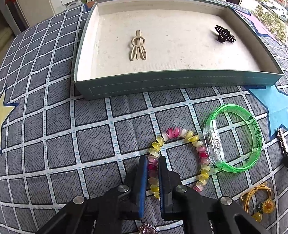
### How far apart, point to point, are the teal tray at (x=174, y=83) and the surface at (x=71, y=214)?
134 mm.

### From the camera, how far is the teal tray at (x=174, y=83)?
137 mm.

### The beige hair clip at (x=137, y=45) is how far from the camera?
168 mm.

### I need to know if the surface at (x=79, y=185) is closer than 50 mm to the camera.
No.

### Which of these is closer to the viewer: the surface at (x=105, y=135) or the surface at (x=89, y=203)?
The surface at (x=89, y=203).

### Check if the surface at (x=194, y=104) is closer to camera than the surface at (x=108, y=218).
No.

